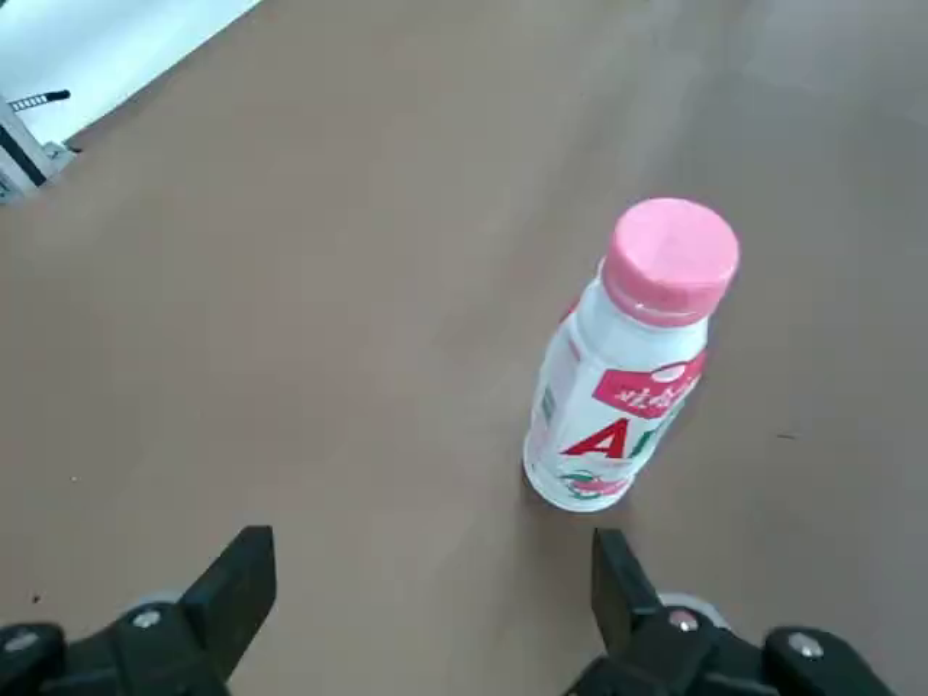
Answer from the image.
<question>Give me the depth of the bottle @ column 627, row 348. Use a full sentence.</question>
<answer>The distance between the camera and the bottle @ column 627, row 348 comes out to 19.8 centimeters.</answer>
<question>narrower than 2.4 centimeters, the bottle @ column 627, row 348?</question>
<answer>no</answer>
<question>Which lies at the greater depth: the pink cap @ column 672, row 257 or the pink-red label @ column 645, row 395? Use a full sentence.</question>
<answer>Out of the pink cap @ column 672, row 257 and the pink-red label @ column 645, row 395, the one further from the camera is the pink-red label.</answer>
<question>Any idea how wide the pink cap @ column 672, row 257 is? Use a full sentence.</question>
<answer>The true width of the pink cap @ column 672, row 257 is 3.8 centimeters.</answer>
<question>Any idea how far the pink cap @ column 672, row 257 is from the bottle @ column 627, row 348? Use a full sentence.</question>
<answer>The bottle @ column 627, row 348 lies at a distance from the pink cap @ column 672, row 257 of about 3.8 centimeters.</answer>
